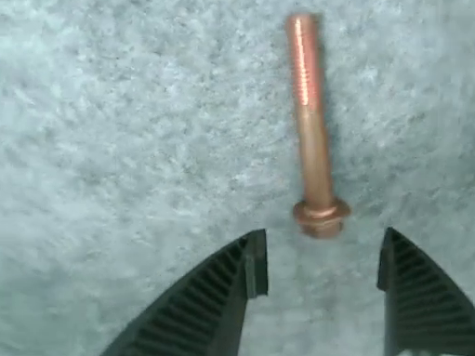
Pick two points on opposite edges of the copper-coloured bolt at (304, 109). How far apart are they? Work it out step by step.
Real size ≈ 7.7 cm
Edge pixels: (289, 16), (325, 237)
Apparent size = √((325 − 289)² + (237 − 16)²) = 224 px
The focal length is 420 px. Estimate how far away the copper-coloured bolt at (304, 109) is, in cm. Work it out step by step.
Distance = focal length × real size ÷ apparent size = 420 × 7.7 ÷ 224 = 14.4 cm
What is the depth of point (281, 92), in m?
0.140
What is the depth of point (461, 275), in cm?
17.6
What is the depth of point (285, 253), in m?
0.168
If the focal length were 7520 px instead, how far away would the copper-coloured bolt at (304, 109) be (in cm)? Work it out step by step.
Distance = focal length × real size ÷ apparent size = 7520 × 7.7 ÷ 224 = 258.5 cm
